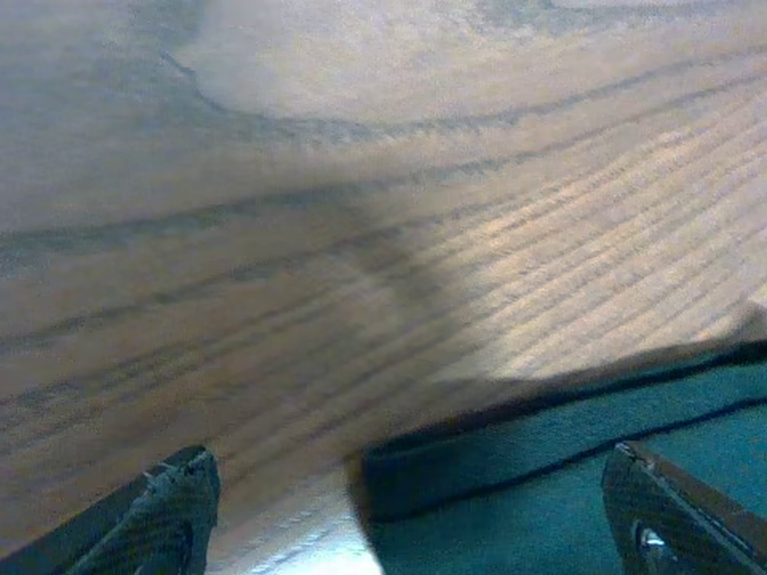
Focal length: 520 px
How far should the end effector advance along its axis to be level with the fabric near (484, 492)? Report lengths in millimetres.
Moving straight along its axis, the tool tip reaches the level of the fabric near (484, 492) after 19 millimetres.
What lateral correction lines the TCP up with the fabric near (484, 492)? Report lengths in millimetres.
In the left-right direction, the fabric near (484, 492) is displaced from the claw by 18 millimetres right.
